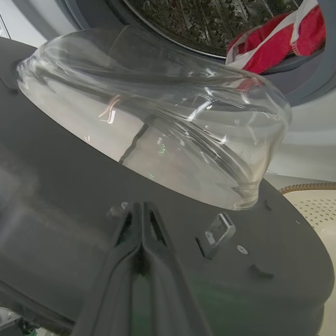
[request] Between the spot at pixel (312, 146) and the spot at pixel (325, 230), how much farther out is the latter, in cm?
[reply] 11.6cm.
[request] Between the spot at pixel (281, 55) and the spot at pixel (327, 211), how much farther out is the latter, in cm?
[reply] 12.4cm.
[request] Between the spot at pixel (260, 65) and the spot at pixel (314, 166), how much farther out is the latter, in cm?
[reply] 11.9cm.
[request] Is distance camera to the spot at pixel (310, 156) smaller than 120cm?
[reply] Yep.
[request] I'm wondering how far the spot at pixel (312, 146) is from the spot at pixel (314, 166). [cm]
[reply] 10.3cm.
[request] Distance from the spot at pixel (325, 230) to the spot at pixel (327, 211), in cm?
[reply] 6.8cm.
